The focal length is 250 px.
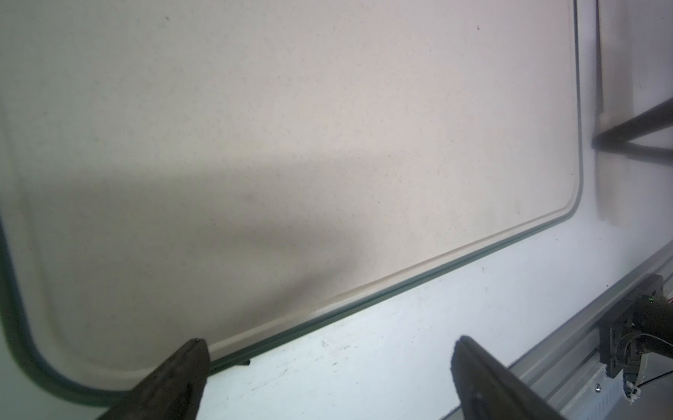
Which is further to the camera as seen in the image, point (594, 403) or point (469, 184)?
point (594, 403)

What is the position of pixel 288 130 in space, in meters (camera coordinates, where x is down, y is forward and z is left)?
(-0.036, 0.122, 0.024)

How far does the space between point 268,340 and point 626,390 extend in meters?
0.480

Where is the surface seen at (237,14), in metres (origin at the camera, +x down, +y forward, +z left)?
(-0.080, 0.109, 0.043)

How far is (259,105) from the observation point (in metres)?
0.115

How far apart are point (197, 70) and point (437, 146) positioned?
141 millimetres

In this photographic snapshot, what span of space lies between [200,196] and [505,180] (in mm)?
218

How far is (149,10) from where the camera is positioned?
9.5cm

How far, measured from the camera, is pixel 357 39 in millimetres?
137

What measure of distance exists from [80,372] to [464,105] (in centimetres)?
23.9

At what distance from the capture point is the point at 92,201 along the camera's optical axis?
91mm

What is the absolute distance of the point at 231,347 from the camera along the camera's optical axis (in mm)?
117

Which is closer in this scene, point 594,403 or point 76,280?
point 76,280

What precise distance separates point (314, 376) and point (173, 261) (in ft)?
0.299

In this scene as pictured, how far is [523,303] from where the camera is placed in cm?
22.9

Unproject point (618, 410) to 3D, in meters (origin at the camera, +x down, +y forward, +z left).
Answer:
(0.247, 0.344, -0.370)

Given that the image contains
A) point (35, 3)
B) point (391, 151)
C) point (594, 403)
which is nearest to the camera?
point (35, 3)

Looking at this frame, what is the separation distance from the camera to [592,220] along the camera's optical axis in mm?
285

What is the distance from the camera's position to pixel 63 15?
8.5 cm

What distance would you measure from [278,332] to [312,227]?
0.051m

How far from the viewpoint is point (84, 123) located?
89mm

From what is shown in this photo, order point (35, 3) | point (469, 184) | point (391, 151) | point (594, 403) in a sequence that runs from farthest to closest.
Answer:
point (594, 403)
point (469, 184)
point (391, 151)
point (35, 3)

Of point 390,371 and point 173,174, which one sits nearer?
point 173,174
